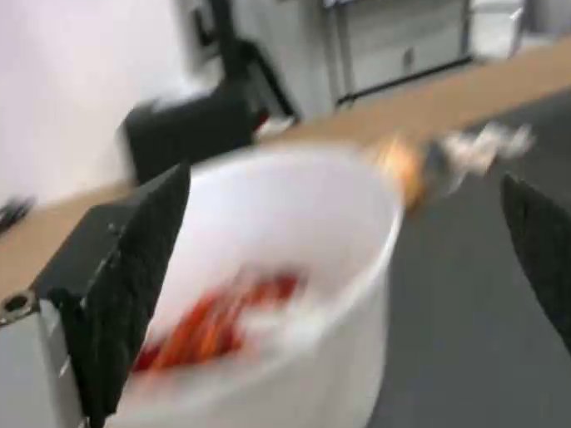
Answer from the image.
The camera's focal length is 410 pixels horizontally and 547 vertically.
Give me the depth of point (112,174).
77.5 centimetres
In three-dimensional space, how far apart are point (551,71) and point (112,174)?
82.0 centimetres
I'm trying to tell which is farther from the camera, point (25,327) or point (219,106).
point (219,106)
how far away is point (551,71) from the camera in this shot
69.2 centimetres
How much distance separates the camera from point (414,186)?
42.0 centimetres
Can you measure point (345,351) to point (219,106)?
50.1 centimetres
Please determine how far apart point (25,327) and point (414,186) are.
39.3 centimetres
